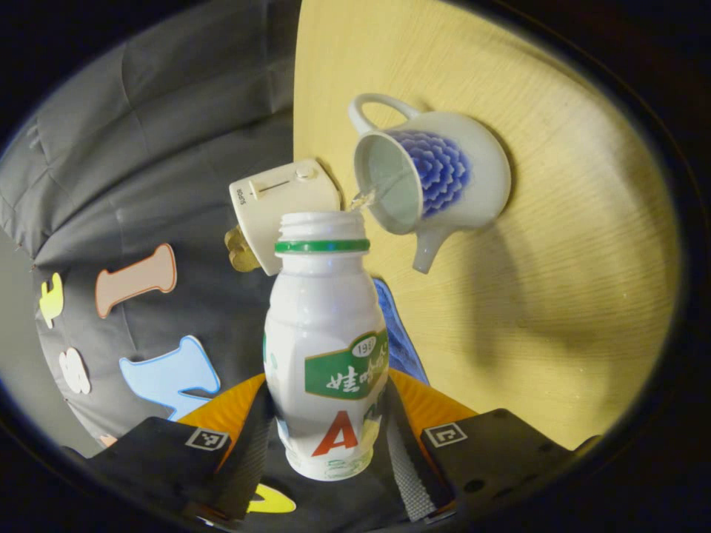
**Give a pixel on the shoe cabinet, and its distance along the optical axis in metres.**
not in this picture

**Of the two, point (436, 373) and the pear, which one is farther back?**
not found

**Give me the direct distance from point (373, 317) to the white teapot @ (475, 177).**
~0.119 metres

